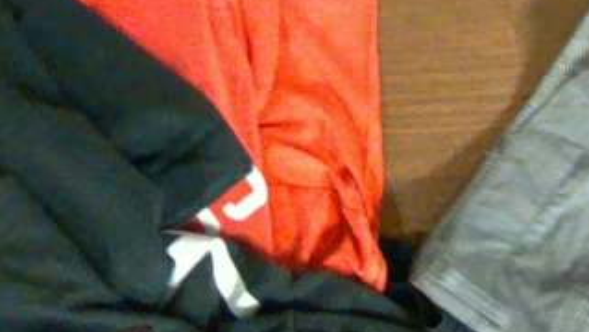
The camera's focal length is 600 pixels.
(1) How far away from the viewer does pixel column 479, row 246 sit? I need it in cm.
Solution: 32.4 cm
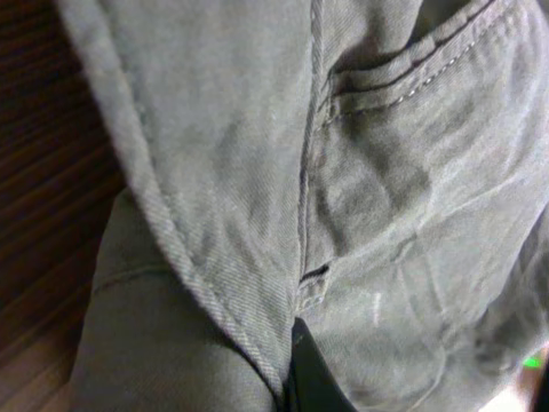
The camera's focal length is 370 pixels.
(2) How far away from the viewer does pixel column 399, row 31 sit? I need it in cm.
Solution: 15.4 cm
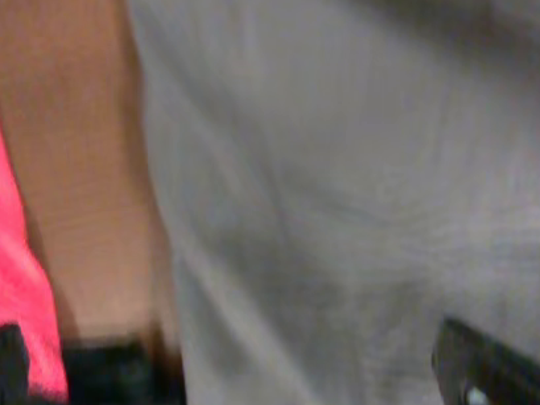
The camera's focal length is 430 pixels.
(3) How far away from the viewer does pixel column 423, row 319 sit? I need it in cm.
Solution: 25.4 cm
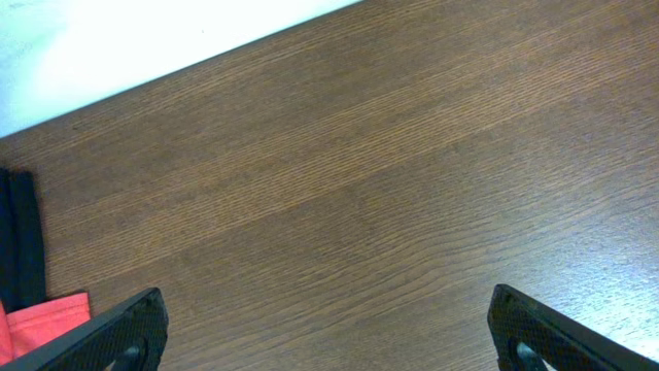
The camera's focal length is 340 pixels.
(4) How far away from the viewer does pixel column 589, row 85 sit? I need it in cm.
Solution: 28.3 cm
